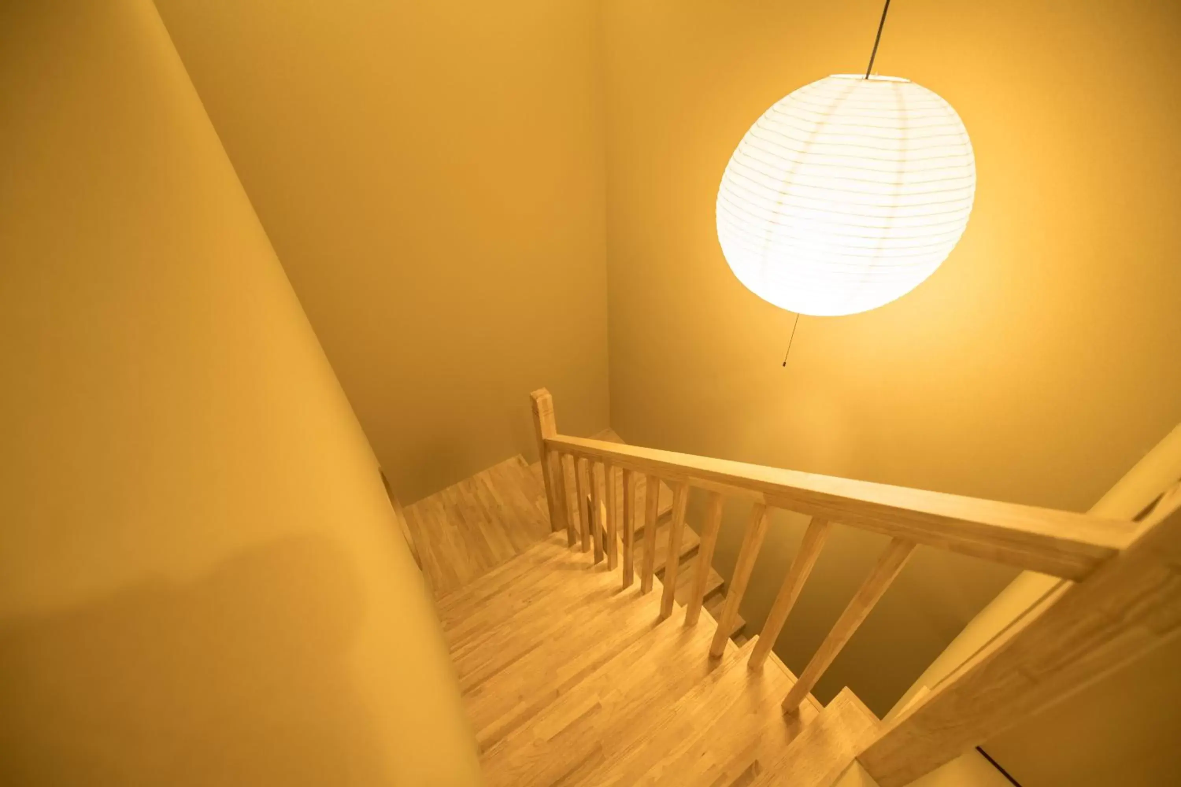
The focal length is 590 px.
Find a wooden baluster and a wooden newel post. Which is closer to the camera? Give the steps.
Wooden baluster: at (850, 618), depth: about 137.6 cm
Wooden newel post: at (548, 455), depth: about 304.0 cm
Compare the depths: 137.6 < 304.0
Answer: wooden baluster
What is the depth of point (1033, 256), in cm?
166.0
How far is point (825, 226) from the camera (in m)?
1.35
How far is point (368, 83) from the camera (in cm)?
273.3
